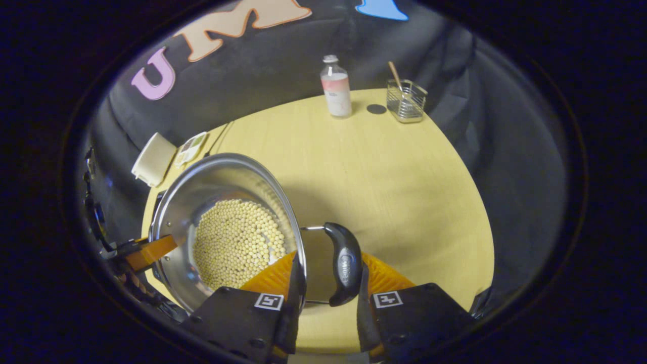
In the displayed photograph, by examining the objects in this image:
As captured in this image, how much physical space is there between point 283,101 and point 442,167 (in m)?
0.519

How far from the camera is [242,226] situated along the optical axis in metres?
0.197

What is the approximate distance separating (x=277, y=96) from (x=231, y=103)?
16.6 centimetres

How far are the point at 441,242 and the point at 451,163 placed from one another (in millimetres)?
195

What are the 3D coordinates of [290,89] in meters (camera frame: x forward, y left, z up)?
(0.424, 0.109, 0.349)

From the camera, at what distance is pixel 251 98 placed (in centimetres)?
41.7

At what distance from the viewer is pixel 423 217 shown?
23.0 centimetres

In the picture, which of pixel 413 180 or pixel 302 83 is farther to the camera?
pixel 302 83

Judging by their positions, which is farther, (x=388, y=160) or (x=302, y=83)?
(x=302, y=83)

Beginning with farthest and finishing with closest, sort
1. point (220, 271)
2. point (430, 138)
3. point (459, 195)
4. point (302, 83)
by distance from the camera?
point (302, 83)
point (430, 138)
point (459, 195)
point (220, 271)

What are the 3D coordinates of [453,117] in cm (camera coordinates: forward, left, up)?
(42.9, -50.8, 30.6)

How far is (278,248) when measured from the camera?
17.4cm

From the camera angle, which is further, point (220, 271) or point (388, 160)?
point (388, 160)

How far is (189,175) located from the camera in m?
0.178

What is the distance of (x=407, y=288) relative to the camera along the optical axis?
2.44 inches

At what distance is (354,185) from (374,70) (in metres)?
0.419

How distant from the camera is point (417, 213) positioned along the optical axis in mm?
235

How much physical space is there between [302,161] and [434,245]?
31.1cm

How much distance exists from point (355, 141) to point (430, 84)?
42.3 cm

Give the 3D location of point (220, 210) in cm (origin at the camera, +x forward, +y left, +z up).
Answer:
(21.3, 16.3, -4.3)

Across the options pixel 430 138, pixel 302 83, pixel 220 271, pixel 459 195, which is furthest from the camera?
pixel 302 83

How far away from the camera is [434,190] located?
9.83 inches

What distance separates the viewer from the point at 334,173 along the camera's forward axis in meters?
0.305
